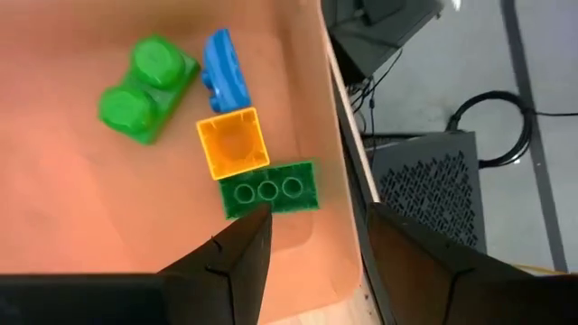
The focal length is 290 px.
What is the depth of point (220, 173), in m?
0.15
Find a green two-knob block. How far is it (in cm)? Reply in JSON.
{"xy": [144, 88], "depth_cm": 16.8}
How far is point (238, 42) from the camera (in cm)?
19.7
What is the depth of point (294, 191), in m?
0.20
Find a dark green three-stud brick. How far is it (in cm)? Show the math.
Position in the image: (269, 189)
Edge pixels: (221, 198), (315, 184)
Size in the image = √((315 − 221)² + (198 − 184)²) = 95 px
Physical size ≈ 6.3 cm
Depth = focal length × physical size ÷ size in the image = 290 × 6.3 ÷ 95 = 19.2 cm
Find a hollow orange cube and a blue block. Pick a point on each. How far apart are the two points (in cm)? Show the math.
Hollow orange cube: pixel (233, 143), depth ≈ 17.9 cm
Blue block: pixel (226, 69), depth ≈ 16.7 cm
Offset in the image plane ≈ 4.1 cm
Depth offset = 17.9 − 16.7 = 1.2 cm
Distance = √(offset in the image plane² + depth offset²) = √(4.1² + 1.2²) = 4.3 cm
